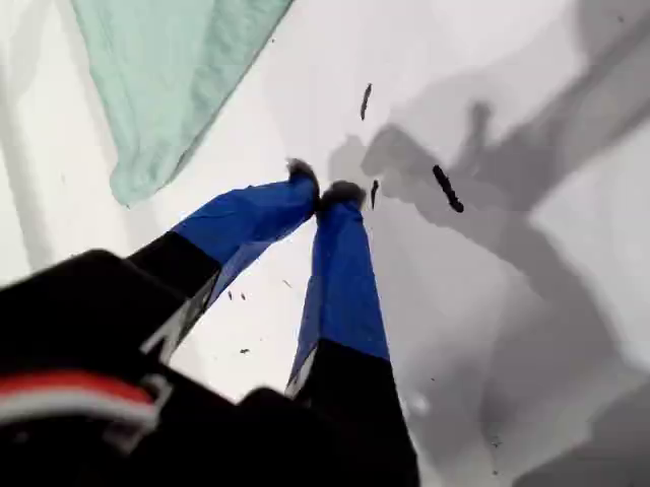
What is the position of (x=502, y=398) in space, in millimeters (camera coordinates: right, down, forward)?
(58, 50, 162)

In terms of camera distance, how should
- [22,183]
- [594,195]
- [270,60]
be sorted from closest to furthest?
1. [594,195]
2. [270,60]
3. [22,183]

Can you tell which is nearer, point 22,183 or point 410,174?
point 410,174

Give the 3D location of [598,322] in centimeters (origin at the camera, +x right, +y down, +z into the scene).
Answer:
(7.6, 2.2, 13.8)

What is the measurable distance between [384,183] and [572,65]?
0.205 ft

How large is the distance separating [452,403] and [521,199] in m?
0.076

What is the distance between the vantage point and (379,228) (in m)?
0.171

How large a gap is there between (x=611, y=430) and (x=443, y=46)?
0.394ft

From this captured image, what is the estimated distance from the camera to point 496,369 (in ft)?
0.525

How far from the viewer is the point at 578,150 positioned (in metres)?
0.129

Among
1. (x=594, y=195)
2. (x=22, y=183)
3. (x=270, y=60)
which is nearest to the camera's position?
(x=594, y=195)

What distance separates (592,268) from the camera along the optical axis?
5.33 inches

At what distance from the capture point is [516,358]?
155 millimetres

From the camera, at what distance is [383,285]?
177 mm

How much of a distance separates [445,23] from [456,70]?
13mm

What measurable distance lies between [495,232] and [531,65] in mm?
47

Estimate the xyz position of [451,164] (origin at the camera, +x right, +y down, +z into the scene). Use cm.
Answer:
(3.9, -2.4, 15.0)

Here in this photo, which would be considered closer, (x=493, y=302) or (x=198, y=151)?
(x=493, y=302)

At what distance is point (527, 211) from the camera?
0.462 feet

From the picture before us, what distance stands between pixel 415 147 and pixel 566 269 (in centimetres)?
5.6

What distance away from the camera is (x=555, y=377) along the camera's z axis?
0.490 feet

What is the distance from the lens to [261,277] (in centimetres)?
21.3

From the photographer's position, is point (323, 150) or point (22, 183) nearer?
point (323, 150)
